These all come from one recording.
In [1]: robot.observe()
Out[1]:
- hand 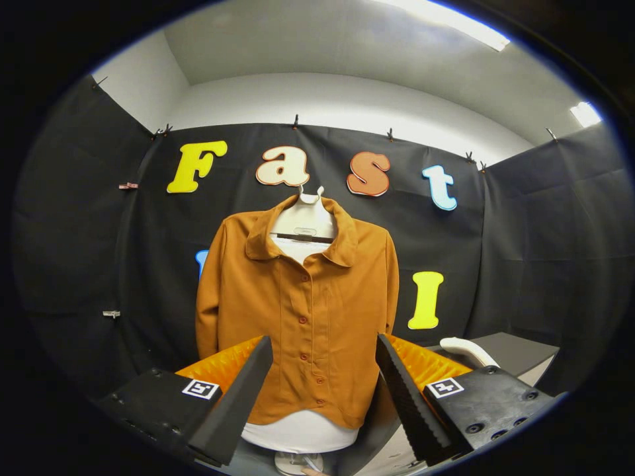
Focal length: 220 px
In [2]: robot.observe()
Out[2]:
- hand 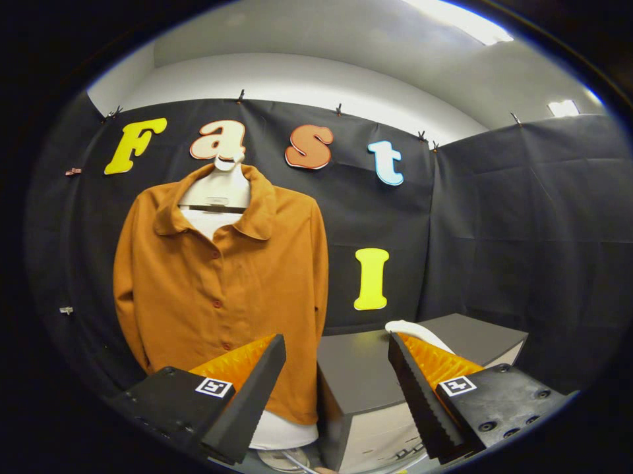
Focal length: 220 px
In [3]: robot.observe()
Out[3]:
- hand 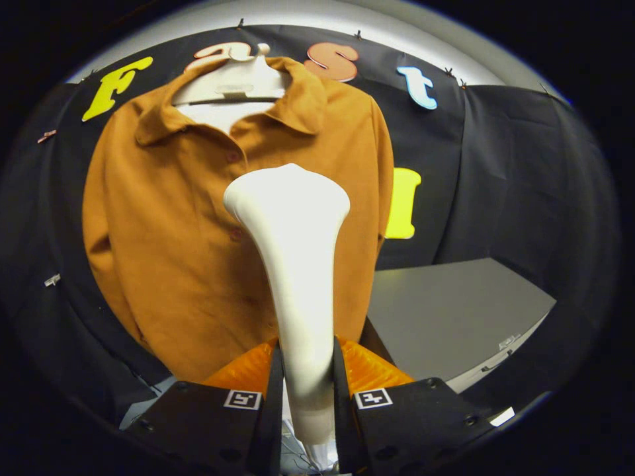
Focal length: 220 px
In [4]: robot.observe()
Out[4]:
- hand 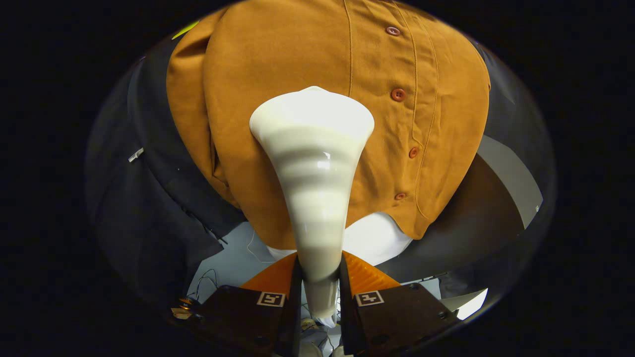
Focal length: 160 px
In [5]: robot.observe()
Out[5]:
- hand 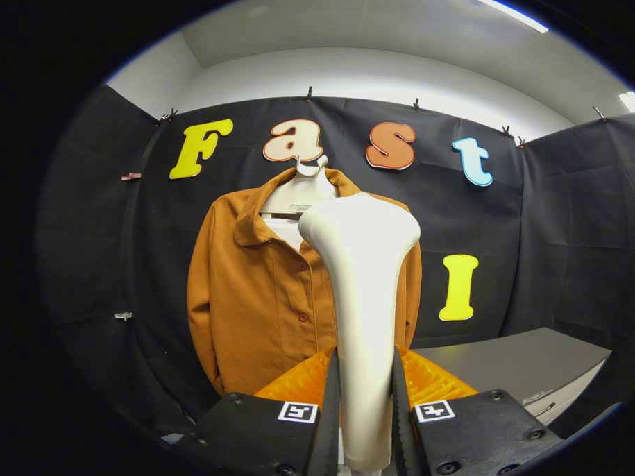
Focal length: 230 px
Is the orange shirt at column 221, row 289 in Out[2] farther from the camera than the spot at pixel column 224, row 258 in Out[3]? Yep
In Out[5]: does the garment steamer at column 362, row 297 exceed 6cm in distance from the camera Yep
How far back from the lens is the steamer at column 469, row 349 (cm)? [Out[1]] 38.4cm
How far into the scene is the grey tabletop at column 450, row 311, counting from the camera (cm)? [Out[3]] 30.8cm
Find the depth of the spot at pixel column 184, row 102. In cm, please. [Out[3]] 17.2cm
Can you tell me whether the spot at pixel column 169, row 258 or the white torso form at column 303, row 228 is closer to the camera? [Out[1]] The white torso form at column 303, row 228
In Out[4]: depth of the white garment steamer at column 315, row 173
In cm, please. 11.5cm
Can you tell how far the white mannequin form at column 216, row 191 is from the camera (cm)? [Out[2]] 37.9cm
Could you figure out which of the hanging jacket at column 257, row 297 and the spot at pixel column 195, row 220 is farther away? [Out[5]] The spot at pixel column 195, row 220
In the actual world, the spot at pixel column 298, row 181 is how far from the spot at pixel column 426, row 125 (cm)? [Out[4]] 15.8cm
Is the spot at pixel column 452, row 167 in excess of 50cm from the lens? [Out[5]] Yep
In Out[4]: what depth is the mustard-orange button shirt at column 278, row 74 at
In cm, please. 10.1cm
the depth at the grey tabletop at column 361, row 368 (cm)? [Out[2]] 33.5cm
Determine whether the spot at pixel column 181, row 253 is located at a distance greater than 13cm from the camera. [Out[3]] Yep
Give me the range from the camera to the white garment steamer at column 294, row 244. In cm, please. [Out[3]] 12.3cm
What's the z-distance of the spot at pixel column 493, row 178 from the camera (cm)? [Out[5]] 81.6cm
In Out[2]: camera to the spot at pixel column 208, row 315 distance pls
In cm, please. 32.4cm
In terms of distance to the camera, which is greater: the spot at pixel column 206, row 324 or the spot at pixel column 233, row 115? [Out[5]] The spot at pixel column 233, row 115
